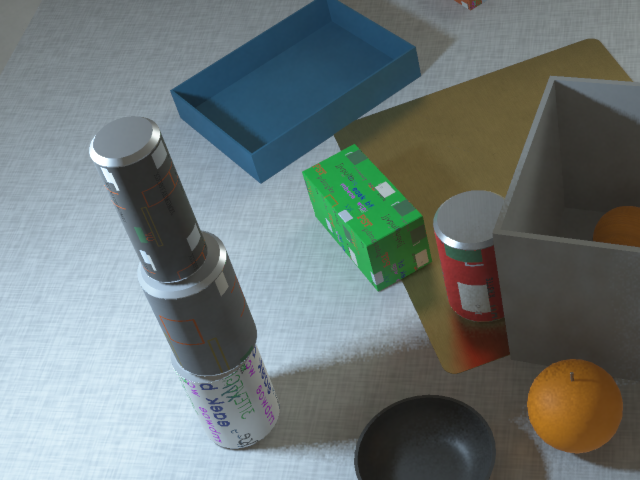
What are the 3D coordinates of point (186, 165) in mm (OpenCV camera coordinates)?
(-155, -86, 1355)

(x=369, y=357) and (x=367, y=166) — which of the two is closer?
(x=369, y=357)

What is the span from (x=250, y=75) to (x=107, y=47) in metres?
0.233

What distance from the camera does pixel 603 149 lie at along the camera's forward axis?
1.105 metres

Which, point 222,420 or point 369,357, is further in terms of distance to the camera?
point 369,357

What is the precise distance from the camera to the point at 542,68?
1.341 metres

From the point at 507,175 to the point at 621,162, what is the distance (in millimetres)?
153

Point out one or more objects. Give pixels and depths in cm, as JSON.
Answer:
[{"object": "tray", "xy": [295, 86], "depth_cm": 140.9}, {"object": "box", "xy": [368, 217], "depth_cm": 113.8}]

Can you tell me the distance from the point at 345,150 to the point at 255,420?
31.6 centimetres

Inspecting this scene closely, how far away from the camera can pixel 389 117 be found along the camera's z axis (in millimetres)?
1338

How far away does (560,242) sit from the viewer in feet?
3.048

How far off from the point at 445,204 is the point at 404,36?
0.428m

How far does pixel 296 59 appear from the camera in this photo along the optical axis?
4.743 feet

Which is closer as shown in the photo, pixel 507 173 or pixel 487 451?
pixel 487 451

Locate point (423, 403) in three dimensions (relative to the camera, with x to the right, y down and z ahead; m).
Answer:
(0.091, 0.143, 1.023)

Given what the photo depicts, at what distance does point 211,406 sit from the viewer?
101.7cm

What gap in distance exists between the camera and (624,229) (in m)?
1.064

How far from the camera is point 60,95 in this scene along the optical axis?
4.929 ft
